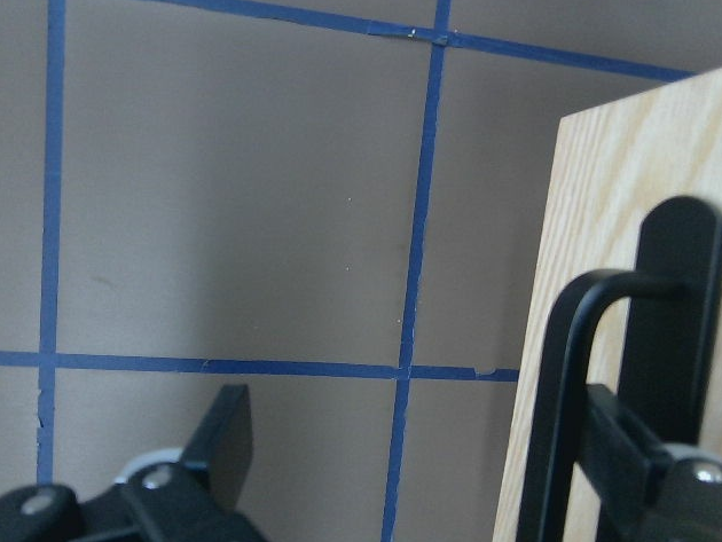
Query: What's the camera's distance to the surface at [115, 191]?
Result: Roughly 0.346 metres.
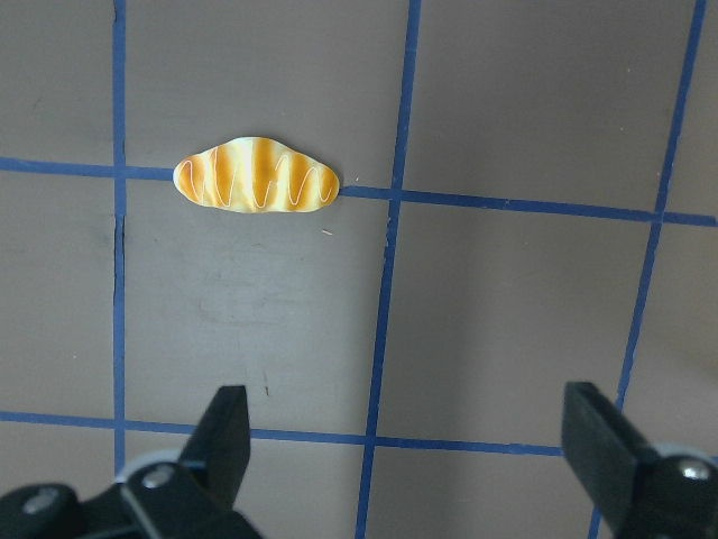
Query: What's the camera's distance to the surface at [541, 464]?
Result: Roughly 0.523 metres.
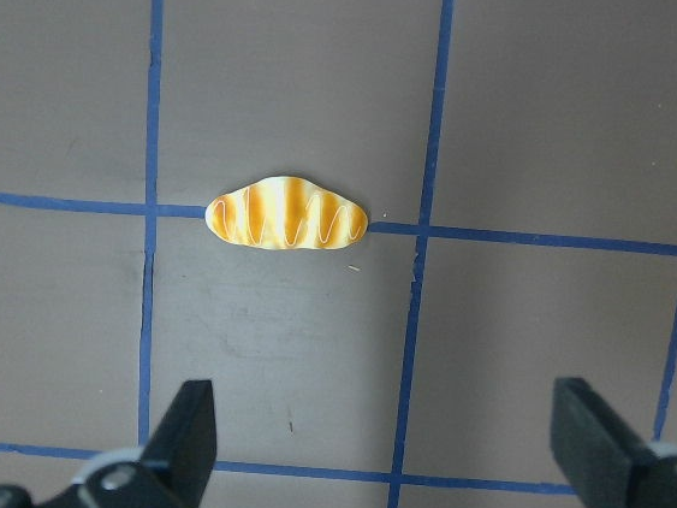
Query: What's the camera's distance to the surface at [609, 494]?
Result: Roughly 0.113 metres.
